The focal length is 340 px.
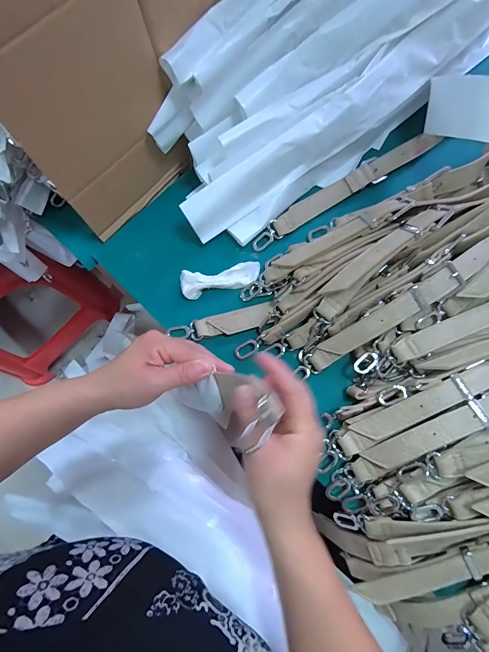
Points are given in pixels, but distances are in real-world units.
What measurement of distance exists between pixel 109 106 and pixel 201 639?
46.8 centimetres

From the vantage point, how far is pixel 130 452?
1.364 feet

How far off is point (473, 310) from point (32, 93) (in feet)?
1.551

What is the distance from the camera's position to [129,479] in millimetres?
383

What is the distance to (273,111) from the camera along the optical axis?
0.388 meters

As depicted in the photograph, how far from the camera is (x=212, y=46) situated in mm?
344

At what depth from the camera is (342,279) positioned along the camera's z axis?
13.91 inches

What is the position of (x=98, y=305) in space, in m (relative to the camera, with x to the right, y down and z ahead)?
(-0.466, -0.067, 1.077)

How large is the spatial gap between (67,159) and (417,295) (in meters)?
0.390

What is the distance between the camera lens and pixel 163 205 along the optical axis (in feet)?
1.481

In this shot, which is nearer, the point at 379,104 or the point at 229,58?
the point at 229,58

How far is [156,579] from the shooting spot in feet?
0.806

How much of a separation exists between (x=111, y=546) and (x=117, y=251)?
12.80 inches

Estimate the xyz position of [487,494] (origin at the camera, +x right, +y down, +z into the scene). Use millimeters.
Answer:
(219, 152, 306)

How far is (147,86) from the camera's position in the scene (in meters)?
0.361

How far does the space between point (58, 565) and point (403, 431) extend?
30.7cm

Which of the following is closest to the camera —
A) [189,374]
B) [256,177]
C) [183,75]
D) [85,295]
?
[189,374]

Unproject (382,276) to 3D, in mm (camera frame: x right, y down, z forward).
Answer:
(154, -56, 377)

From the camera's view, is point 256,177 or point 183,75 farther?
point 256,177

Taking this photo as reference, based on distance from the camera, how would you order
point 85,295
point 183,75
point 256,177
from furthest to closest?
point 85,295 > point 256,177 > point 183,75

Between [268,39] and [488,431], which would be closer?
[488,431]

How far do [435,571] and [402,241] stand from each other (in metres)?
0.323

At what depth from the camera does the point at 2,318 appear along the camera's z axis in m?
1.203
